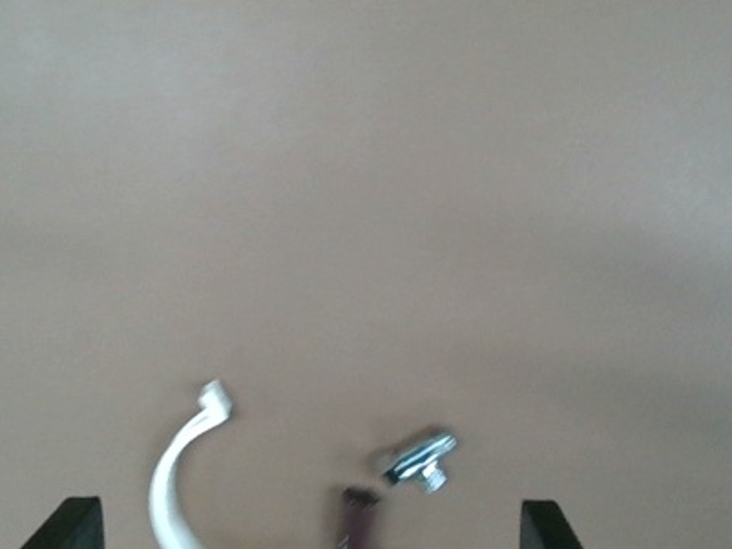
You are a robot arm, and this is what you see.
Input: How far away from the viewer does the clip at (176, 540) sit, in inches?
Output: 21.6 inches
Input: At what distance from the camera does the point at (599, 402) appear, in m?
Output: 0.542 meters
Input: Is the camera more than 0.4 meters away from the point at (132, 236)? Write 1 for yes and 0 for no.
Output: 1
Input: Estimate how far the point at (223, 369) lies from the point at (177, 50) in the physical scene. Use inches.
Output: 9.5 inches
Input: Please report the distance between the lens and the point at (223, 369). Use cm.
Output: 54.6 centimeters
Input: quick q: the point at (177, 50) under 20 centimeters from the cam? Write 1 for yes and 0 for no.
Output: 0
